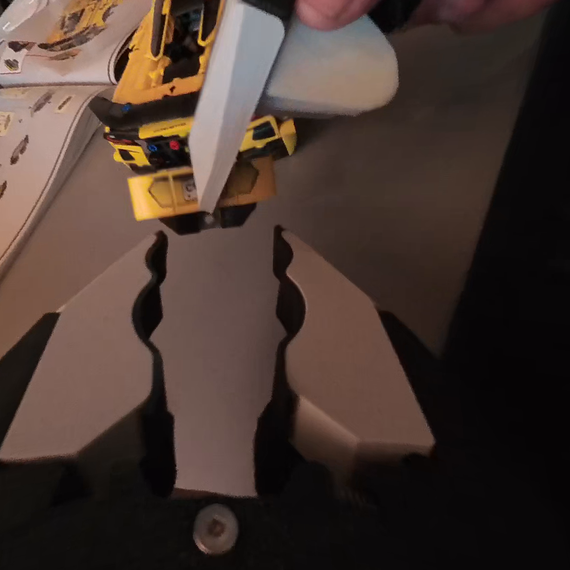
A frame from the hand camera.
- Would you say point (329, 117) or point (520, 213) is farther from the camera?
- Point (329, 117)
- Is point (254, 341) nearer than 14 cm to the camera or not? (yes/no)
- No
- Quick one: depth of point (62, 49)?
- 32.7 cm
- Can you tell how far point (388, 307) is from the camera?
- 16.8 cm
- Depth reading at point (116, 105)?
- 19.3 cm
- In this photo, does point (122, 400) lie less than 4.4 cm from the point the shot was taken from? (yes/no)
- No
